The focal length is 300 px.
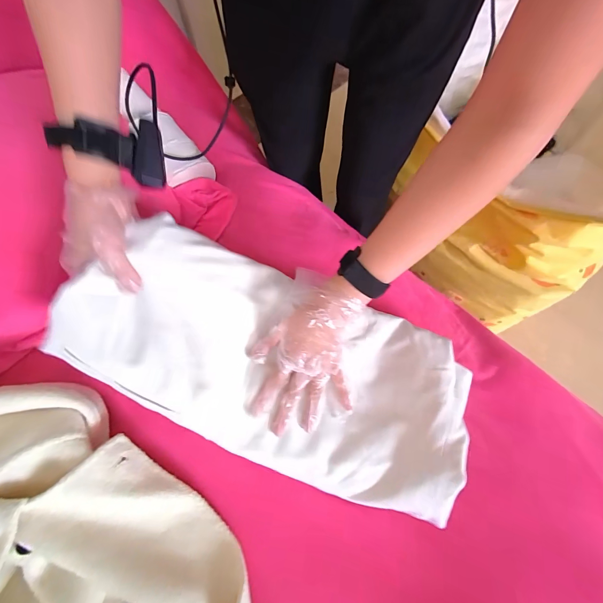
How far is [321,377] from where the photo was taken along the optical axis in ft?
1.157

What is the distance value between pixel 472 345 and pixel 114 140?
0.523 m

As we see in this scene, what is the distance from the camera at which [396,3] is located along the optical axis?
1.154 ft

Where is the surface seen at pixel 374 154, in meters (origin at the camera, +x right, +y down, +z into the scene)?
(0.122, -0.246, 0.500)

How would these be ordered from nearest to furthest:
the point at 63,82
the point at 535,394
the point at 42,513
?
the point at 63,82 < the point at 42,513 < the point at 535,394

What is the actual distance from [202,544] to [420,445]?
0.272m

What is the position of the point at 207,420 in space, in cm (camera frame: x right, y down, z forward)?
(-10.5, 13.3, 33.5)

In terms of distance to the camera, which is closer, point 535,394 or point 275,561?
point 275,561

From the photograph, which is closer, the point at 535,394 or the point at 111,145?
the point at 111,145

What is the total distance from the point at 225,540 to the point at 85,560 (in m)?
0.141

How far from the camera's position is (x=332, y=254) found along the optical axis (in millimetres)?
476

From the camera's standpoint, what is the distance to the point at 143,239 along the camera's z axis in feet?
1.089

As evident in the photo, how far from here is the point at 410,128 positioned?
461 millimetres

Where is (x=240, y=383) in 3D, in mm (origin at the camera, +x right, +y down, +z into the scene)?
(-70, 94, 344)

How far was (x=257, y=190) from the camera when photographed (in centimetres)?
56.6

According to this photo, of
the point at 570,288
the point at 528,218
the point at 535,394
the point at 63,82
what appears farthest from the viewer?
the point at 570,288

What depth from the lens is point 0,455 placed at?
1.031ft

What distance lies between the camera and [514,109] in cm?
20.3

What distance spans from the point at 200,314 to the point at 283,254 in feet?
0.631

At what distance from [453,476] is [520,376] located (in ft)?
0.666

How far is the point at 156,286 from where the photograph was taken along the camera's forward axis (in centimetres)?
33.0

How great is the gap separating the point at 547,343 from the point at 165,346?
1.493 metres

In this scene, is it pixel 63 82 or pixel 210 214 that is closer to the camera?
pixel 63 82
